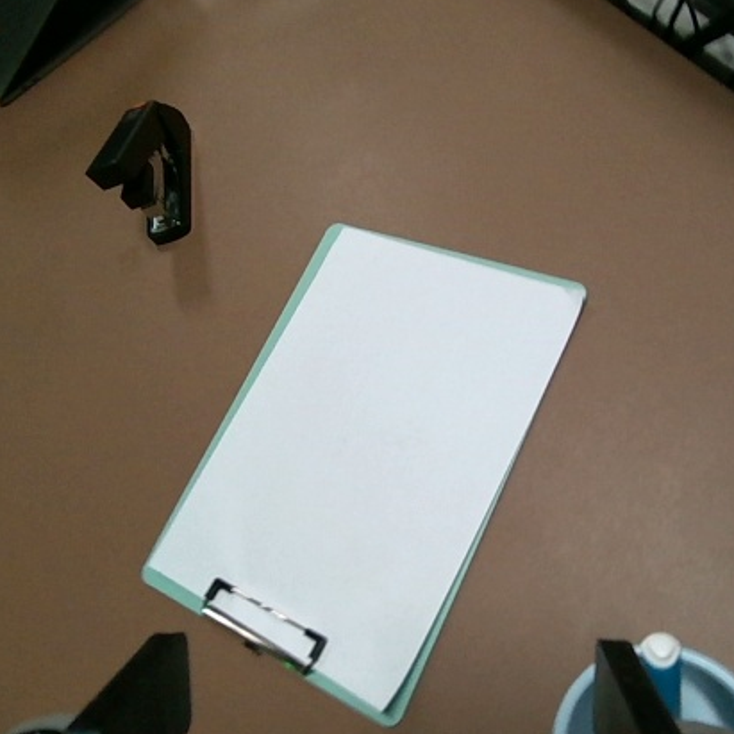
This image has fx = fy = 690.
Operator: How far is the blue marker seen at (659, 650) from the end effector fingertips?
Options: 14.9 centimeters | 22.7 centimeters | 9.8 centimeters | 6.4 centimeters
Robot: 14.9 centimeters
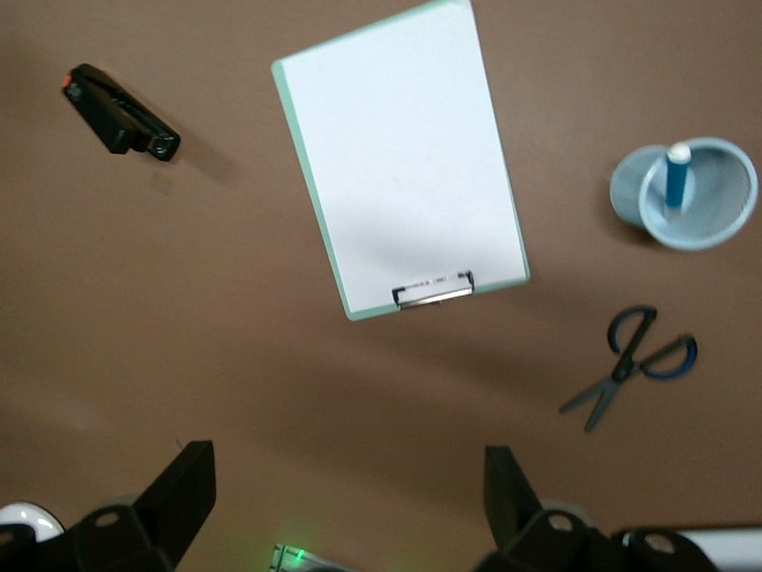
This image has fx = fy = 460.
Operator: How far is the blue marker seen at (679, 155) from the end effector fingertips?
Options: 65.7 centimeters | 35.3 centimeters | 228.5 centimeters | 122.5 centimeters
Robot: 35.3 centimeters
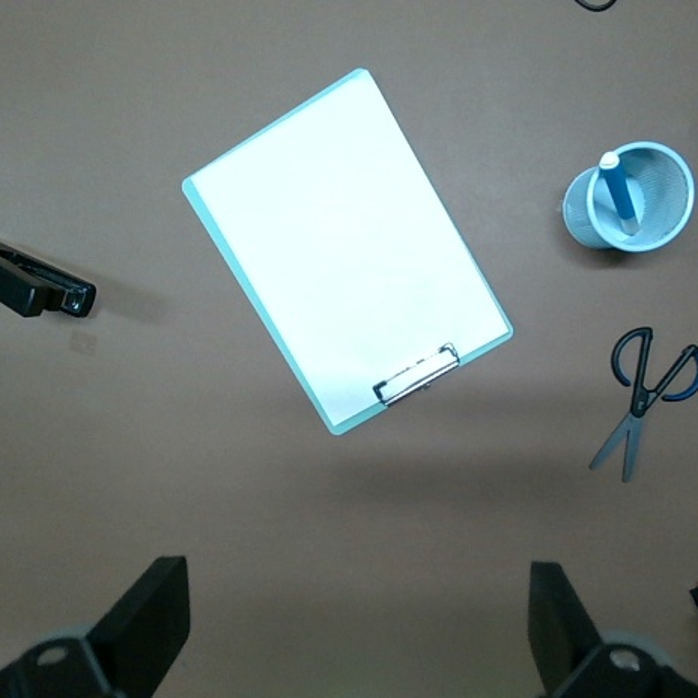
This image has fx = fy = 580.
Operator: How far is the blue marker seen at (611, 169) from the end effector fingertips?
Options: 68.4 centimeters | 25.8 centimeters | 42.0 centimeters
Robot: 42.0 centimeters
